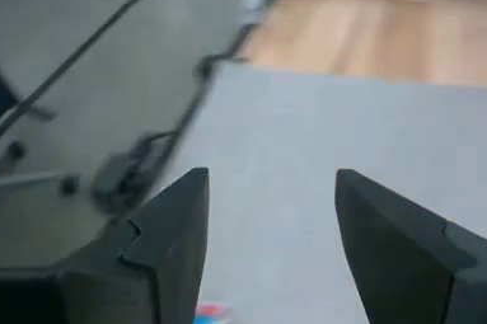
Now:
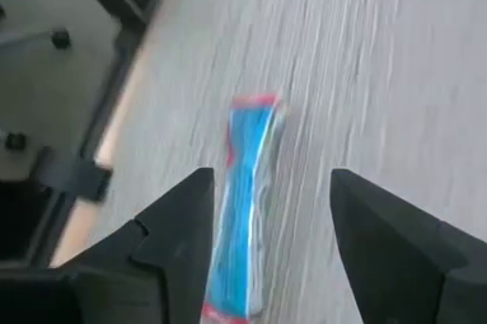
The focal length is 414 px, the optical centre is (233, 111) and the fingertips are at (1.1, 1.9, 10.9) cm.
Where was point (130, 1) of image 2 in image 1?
[119, 203]
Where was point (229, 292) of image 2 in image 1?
out of view
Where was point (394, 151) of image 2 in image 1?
out of view
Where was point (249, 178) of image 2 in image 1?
out of view
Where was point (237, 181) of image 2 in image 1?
out of view
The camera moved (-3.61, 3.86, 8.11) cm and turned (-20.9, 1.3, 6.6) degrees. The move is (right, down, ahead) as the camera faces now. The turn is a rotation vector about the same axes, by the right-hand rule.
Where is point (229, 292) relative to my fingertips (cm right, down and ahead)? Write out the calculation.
Match in image 1: out of view, so can't triangulate
Depth ≈ 21.5 cm
Right of the camera = (x − centre x) × depth ÷ focal length = (229 − 233) × 21.5 ÷ 414 = -0.2 cm
Down from the camera = (y − centre y) × depth ÷ focal length = (292 − 111) × 21.5 ÷ 414 = 9.4 cm
From the fingertips = (right, down, depth) − fingertips = (-0.2, 9.4, 21.5) − (1.1, 1.9, 10.9) = (-1.3, 7.5, 10.6) cm
Between the fingers? no
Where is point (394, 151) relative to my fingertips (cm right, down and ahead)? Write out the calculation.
Match in image 1: out of view, so can't triangulate
Depth ≈ 24.4 cm
Right of the camera = (x − centre x) × depth ÷ focal length = (394 − 233) × 24.4 ÷ 414 = 9.5 cm
Down from the camera = (y − centre y) × depth ÷ focal length = (151 − 111) × 24.4 ÷ 414 = 2.4 cm
From the fingertips = (right, down, depth) − fingertips = (9.5, 2.4, 24.4) − (1.1, 1.9, 10.9) = (8.4, 0.5, 13.5) cm
Between the fingers? no
